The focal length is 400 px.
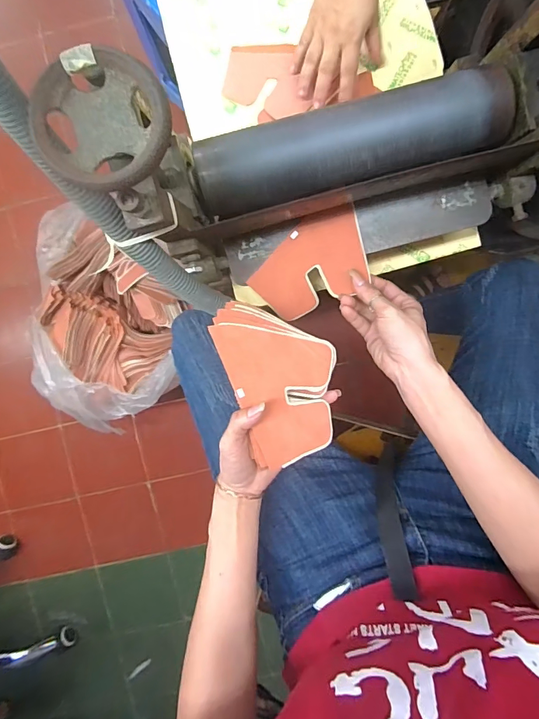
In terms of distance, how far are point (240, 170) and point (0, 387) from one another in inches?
41.37

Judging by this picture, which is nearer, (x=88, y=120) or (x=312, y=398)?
(x=88, y=120)

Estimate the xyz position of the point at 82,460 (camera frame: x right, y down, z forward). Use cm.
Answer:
(-50.2, 25.7, 114.1)

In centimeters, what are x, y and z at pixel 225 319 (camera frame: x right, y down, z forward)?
(-4.4, -4.4, 40.2)

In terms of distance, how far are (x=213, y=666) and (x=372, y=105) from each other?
52.1 cm

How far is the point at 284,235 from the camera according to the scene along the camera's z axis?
1.442 feet

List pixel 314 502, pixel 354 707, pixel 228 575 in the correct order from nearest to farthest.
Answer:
pixel 354 707, pixel 228 575, pixel 314 502

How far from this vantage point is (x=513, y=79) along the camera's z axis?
0.333 metres

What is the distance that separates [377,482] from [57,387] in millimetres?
654

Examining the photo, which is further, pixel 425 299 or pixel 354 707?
pixel 425 299

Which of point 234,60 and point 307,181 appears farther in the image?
point 234,60

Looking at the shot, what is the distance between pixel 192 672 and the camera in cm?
39.6

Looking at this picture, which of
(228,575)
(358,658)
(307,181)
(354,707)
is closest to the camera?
(354,707)

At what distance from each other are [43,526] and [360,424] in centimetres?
109.4

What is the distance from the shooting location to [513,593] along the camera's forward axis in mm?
374

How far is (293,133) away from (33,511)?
1272 millimetres

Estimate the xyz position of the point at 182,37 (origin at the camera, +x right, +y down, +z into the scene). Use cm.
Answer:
(-11.6, -43.5, 48.6)

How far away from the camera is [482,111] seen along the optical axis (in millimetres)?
340

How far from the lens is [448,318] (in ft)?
2.414

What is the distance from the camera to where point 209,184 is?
0.364m

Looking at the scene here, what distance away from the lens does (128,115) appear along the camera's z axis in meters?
0.231

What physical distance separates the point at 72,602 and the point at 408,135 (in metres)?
1.435

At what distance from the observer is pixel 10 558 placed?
1.180 metres
